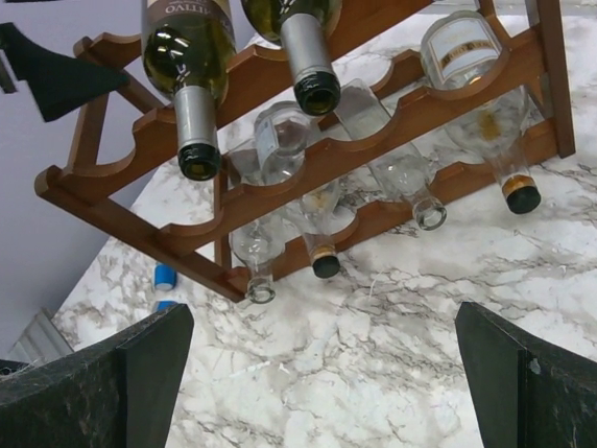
1. Checking alignment with the rack at (76, 187): does the arm go left or right?
1: left 2: right
1
2. gripper to the wine bottle at (460, 46): go left or go right?
1: left 2: right
2
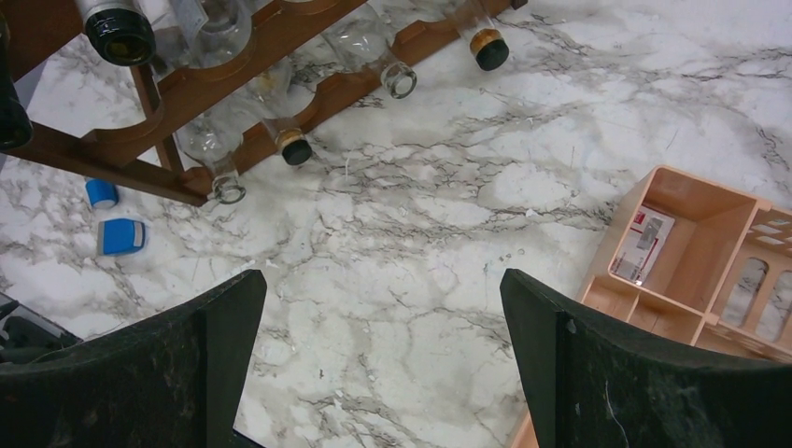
3. Checking alignment with the rack at (100, 154): does the arm go left or right?
1: left 2: right
1
4. gripper to the bottle at (120, 33): go left or go right?
1: right 2: left
2
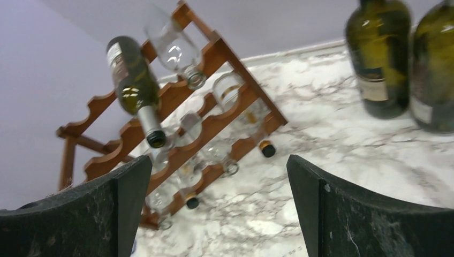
5. Checking alignment with the wine bottle at (432, 82): does the arm go left or right?
1: right 2: left
1
